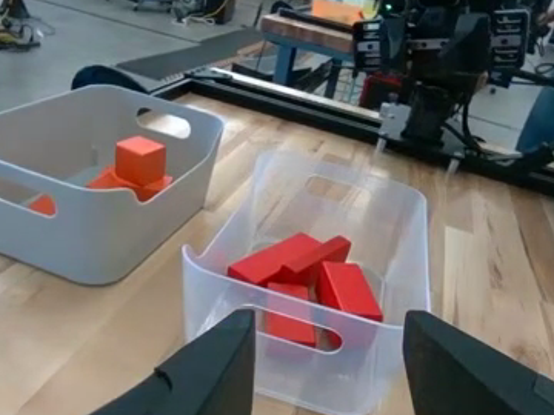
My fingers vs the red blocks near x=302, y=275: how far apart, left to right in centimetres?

0.4 cm left, approximately.

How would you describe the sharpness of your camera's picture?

Slightly soft, but clear enough

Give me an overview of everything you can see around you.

I see a wooden tabletop with a translucent plastic bin between my dark gripper fingers and a grey bin to the left, each holding red or orange-red blocks. Behind them are a dark metal rail and some black machinery with cables. Further back there is a grey floor with assorted equipment on it.

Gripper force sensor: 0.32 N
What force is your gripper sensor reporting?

0.32 N

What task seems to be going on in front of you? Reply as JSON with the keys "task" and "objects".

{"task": "sorting or moving blocks between bins", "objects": ["blocks", "clear bin", "grey bin"]}

